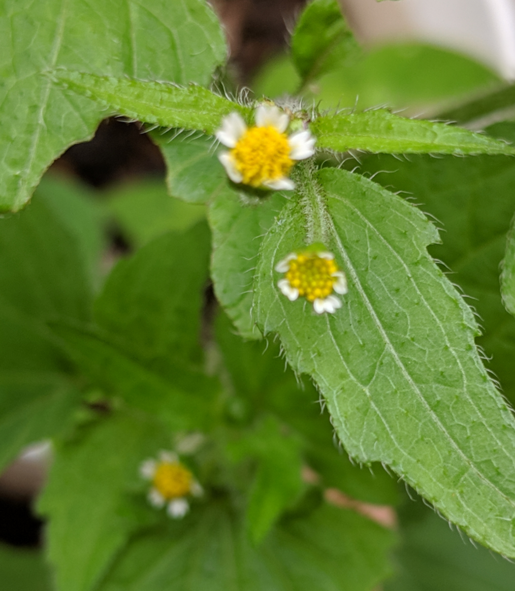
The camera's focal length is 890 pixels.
1. In this picture, how far from the camera is the out-of-focus leaf @ 153,99?
That's 5.1 cm.
2. In this picture, how far from the camera is the green leaf @ 225,221?
That's 5.7 cm.
3. In this picture, how far from the camera is the flower head @ 262,148?
That's 5.1 cm.
4. In this picture, how far from the camera is the green stem @ 311,202?
That's 5.4 cm.
5. In this picture, how far from the camera is point 302,266?
That's 5.1 cm.
6. In this picture, how far from the camera is point 385,497?
That's 7.4 cm.
7. Looking at this photo, what's the depth of point 366,441?
Somewhere near 5.2 cm.
8. What is the depth value of point 72,19?
Estimated at 5.7 cm.
